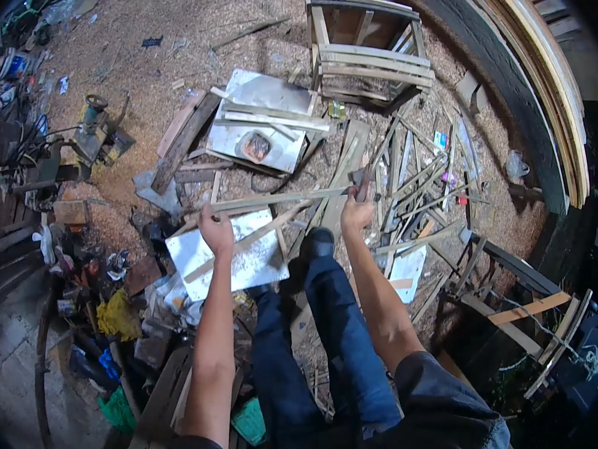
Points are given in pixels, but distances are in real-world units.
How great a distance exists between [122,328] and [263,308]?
0.76m

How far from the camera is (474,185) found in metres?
1.07

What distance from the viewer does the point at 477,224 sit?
1132 mm

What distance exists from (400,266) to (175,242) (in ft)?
3.34

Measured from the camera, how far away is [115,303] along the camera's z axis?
0.85 meters

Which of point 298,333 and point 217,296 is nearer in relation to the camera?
point 217,296

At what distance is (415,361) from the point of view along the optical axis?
23.7 cm

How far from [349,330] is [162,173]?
0.94 meters

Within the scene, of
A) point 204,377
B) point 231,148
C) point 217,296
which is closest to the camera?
point 204,377

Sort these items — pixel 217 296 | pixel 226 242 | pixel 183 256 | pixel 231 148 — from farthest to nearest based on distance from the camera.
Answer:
pixel 231 148
pixel 183 256
pixel 226 242
pixel 217 296

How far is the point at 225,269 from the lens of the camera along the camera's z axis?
16.79 inches

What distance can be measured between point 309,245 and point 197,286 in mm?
514

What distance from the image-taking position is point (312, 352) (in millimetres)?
1215

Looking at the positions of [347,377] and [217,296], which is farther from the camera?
[347,377]

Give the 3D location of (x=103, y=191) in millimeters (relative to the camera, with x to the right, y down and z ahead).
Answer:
(-876, -149, 752)

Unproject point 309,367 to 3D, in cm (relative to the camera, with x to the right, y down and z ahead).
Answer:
(7.8, 89.6, 124.4)

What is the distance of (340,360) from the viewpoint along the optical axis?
51.6 centimetres

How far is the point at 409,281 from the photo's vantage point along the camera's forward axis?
1102mm

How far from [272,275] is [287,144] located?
17.29 inches

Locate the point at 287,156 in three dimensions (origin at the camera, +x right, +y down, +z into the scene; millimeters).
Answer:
(-37, -231, 767)

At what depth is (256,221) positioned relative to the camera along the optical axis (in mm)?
663

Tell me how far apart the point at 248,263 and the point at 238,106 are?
518mm

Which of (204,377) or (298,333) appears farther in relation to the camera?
(298,333)
